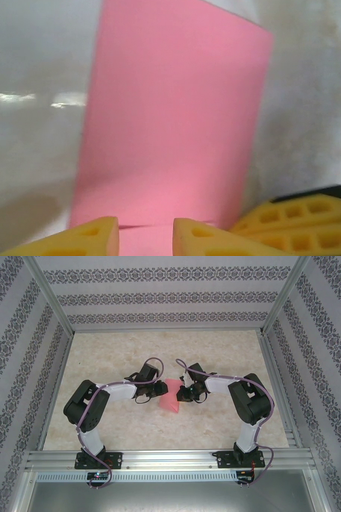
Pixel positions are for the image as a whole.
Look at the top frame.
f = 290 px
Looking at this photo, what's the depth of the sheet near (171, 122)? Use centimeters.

12.5cm

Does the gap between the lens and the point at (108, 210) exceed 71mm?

yep

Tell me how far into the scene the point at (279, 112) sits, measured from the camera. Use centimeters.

17.5cm

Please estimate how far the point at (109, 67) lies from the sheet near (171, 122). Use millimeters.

37mm

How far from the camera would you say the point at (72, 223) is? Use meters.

0.102m

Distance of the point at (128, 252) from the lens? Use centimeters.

12.0cm

